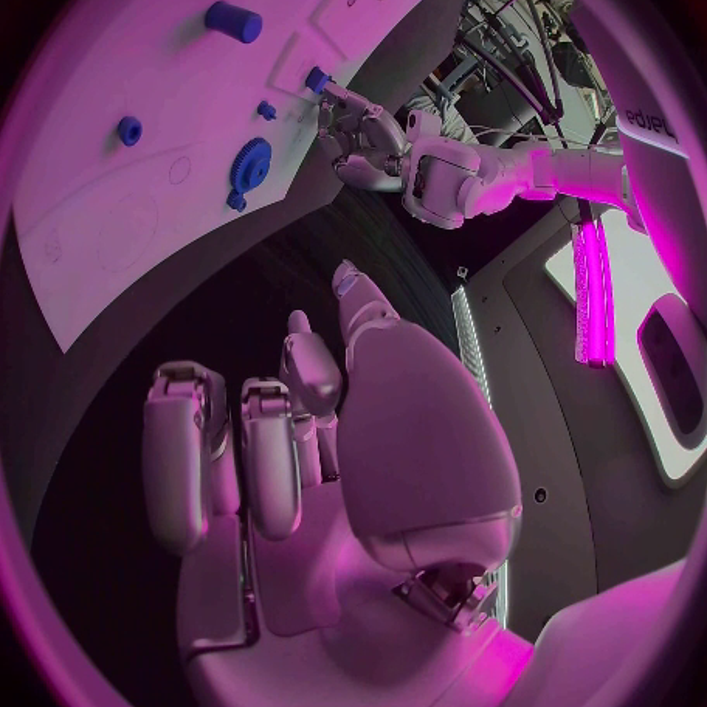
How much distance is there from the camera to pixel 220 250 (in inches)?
11.77

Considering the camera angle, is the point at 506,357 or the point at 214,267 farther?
the point at 506,357

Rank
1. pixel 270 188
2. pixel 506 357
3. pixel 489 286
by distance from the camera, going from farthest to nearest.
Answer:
1. pixel 489 286
2. pixel 506 357
3. pixel 270 188

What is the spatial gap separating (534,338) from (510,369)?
0.297 meters

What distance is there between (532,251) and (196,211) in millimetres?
2735

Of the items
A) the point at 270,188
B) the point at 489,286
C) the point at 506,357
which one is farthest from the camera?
the point at 489,286

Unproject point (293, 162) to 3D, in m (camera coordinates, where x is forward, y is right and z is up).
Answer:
(0.290, -0.101, 0.260)

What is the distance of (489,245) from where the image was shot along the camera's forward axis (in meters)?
2.207

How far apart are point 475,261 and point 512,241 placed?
549mm

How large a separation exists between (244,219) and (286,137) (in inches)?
5.47

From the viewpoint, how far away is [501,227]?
2.030 metres

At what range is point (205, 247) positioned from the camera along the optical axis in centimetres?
25.4

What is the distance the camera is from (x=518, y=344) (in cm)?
142.9

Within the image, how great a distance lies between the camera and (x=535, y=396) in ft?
3.681

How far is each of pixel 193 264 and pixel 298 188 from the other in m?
0.270

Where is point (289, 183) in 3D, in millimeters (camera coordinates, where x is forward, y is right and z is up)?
(334, -120, 256)

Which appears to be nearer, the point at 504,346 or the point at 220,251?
the point at 220,251

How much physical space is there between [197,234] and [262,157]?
0.367 feet

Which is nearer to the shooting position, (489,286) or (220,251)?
(220,251)

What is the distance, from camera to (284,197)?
375mm

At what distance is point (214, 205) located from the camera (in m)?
0.199

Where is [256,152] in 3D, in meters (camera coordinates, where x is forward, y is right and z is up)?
(0.184, -0.111, 0.186)

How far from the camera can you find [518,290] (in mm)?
1672
